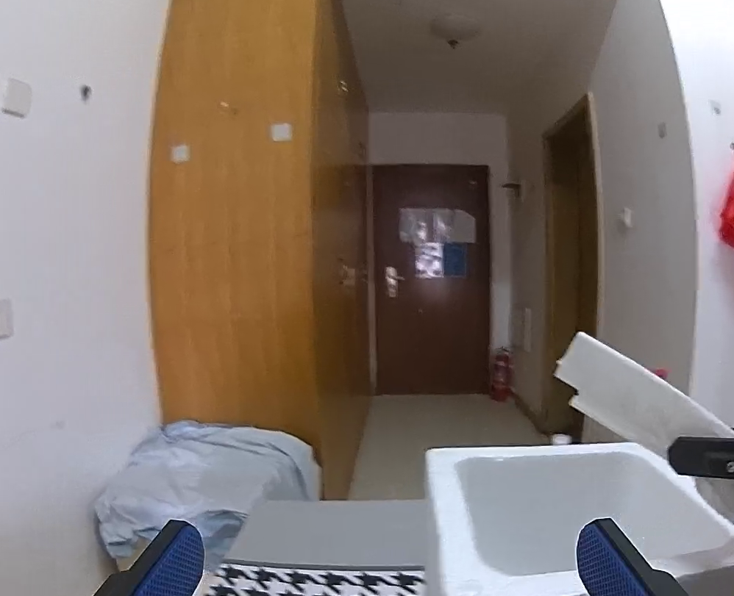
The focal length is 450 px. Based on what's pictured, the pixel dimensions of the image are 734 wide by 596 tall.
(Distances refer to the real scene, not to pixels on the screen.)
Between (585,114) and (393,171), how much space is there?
6.737ft

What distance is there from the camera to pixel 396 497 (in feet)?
6.662

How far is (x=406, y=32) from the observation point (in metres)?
2.472

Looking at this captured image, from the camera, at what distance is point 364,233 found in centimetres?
359.9

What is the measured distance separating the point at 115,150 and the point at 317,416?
111.1cm

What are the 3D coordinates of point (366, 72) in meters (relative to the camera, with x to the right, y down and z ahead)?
(-0.021, -1.702, 3.091)

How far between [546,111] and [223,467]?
9.311ft

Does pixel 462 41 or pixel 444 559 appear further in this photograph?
pixel 462 41

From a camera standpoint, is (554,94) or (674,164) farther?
(554,94)

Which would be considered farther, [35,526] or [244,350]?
[244,350]

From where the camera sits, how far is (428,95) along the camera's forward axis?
137.85 inches

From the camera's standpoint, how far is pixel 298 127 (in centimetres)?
141.0

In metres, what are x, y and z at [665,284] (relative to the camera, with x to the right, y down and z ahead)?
(1.107, -0.105, 1.441)

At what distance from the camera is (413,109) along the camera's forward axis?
384.9 cm

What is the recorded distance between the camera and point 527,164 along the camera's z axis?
3234 mm

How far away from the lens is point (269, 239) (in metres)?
1.431

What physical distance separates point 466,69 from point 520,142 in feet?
2.630

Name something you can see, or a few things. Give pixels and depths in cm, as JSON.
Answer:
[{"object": "box", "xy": [533, 585], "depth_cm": 14.7}, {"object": "tissue", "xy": [636, 401], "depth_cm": 19.3}]
